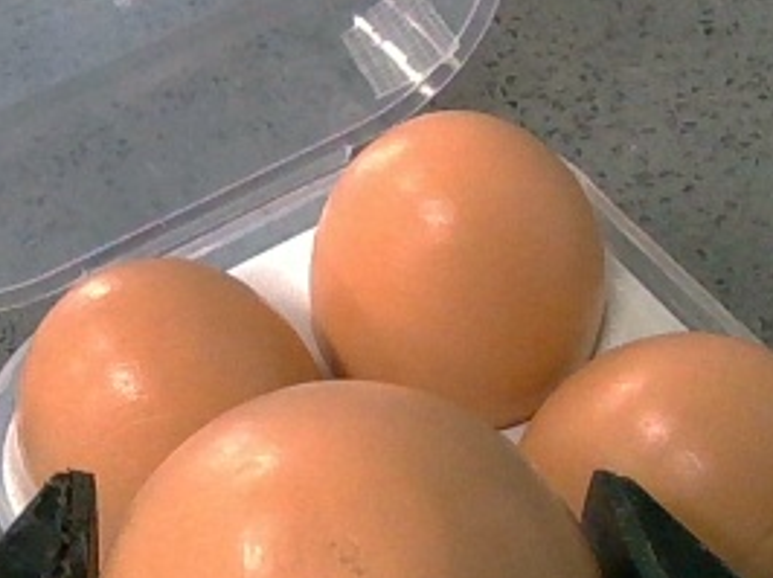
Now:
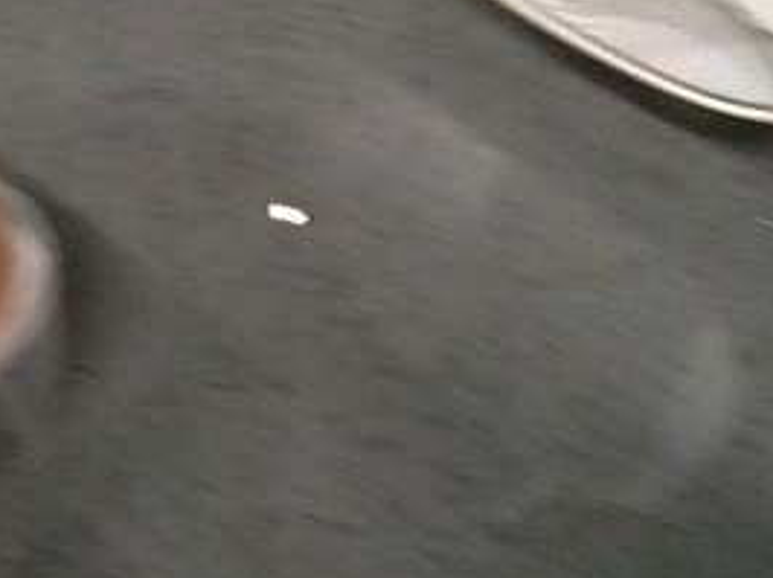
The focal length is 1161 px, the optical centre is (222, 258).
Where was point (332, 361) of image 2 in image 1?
out of view
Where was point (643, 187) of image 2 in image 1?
out of view
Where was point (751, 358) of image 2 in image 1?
out of view
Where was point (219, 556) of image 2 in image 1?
out of view
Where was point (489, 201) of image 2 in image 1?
out of view
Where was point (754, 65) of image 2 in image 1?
out of view
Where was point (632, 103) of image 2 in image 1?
out of view
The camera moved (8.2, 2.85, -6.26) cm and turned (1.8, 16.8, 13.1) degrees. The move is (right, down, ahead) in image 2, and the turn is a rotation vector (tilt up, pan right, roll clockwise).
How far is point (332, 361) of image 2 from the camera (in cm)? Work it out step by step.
Same point in image 1: out of view, so can't triangulate
Estimated depth ≈ 24.1 cm
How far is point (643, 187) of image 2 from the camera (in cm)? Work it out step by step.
Same point in image 1: out of view, so can't triangulate
Estimated depth ≈ 26.7 cm
